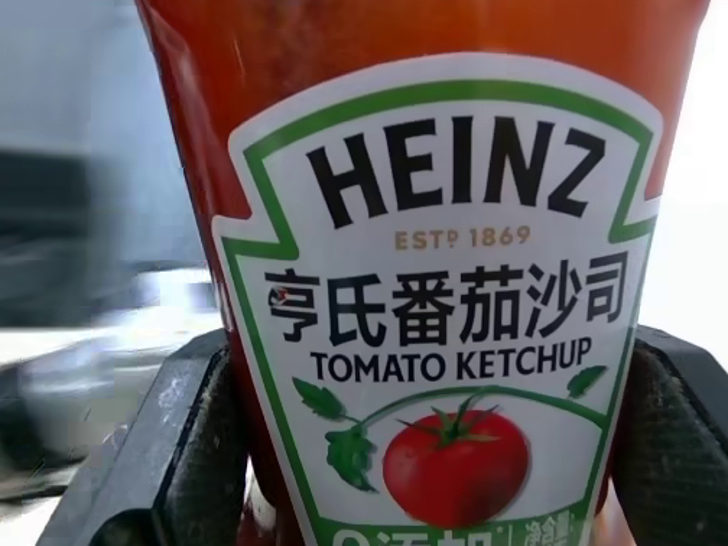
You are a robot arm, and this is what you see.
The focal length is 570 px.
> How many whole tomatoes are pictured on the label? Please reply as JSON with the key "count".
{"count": 1}
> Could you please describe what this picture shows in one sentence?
A bottle of Heinz tomato ketchup with English and Chinese text on its label is held up close between two dark gripper fingers, against a blurry background.
> From this vantage point, how far off is the surface at x=724, y=371? Round it.
0.07 metres.
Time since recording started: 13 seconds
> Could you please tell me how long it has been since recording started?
It has been 13 seconds since recording started.
> What's the camera's distance to the ketchup bottle at x=432, y=267? Round it.
0.06 metres.
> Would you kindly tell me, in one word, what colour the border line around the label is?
Green
